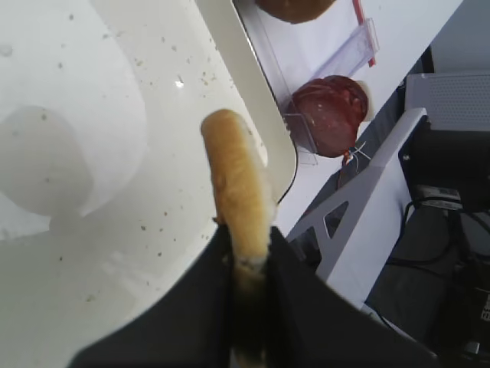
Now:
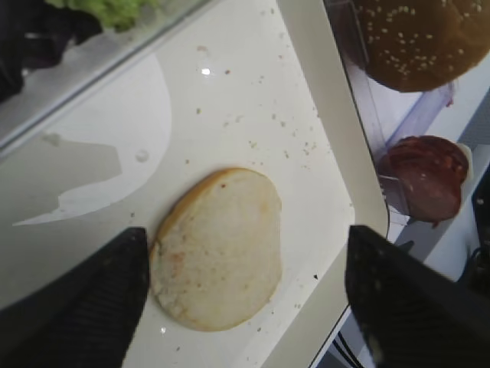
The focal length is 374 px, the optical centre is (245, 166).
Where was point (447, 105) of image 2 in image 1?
[370, 62]
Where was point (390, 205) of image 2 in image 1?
[298, 145]
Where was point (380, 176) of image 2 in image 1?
[285, 114]
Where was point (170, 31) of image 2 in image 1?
out of view
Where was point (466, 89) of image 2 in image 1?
[389, 51]
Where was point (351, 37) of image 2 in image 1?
out of view
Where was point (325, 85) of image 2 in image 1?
[216, 13]
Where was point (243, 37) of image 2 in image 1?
out of view
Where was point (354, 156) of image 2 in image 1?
[255, 90]
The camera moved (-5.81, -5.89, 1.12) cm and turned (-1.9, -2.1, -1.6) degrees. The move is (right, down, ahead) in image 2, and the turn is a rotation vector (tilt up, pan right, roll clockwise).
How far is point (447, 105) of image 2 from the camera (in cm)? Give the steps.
In image 1: (370, 62)
Lens distortion: small
With the camera's turn undone = (370, 62) rotated by (1.9, 2.1, 1.6) degrees = (390, 51)
Shift in x = 390 - 447 = -57 px
Pixels from centre = 390 - 245 = 145 px
Depth = (focal length × move right - pixels from centre × move ahead) / shift = (374 × (-5.81) - 145 × 1.12) / (-57) = (-2172.94 - 162.4) / (-57) = -2335.34 / (-57) = 41.0 cm
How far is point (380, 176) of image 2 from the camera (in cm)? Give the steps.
In image 1: (285, 114)
Lens distortion: small
With the camera's turn undone = (285, 114) rotated by (1.9, 2.1, 1.6) degrees = (301, 102)
Shift in x = 301 - 380 = -79 px
Pixels from centre = 301 - 245 = 56 px
Depth = (focal length × move right - pixels from centre × move ahead) / shift = (374 × (-5.81) - 56 × 1.12) / (-79) = (-2172.94 - 62.72) / (-79) = -2235.66 / (-79) = 28.3 cm
